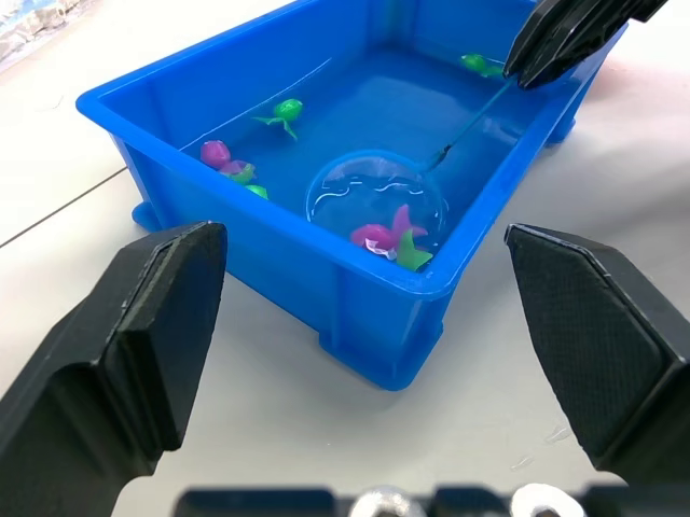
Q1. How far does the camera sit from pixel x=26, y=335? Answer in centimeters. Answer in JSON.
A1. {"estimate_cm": 20.3}

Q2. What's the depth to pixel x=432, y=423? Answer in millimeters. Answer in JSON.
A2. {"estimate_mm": 184}

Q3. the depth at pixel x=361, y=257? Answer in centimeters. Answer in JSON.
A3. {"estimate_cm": 14.5}

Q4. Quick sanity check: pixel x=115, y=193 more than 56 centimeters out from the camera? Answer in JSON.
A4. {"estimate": false}

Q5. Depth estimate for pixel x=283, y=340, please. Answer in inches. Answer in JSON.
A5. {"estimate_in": 8.2}

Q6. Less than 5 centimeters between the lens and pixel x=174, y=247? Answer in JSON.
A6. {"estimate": false}

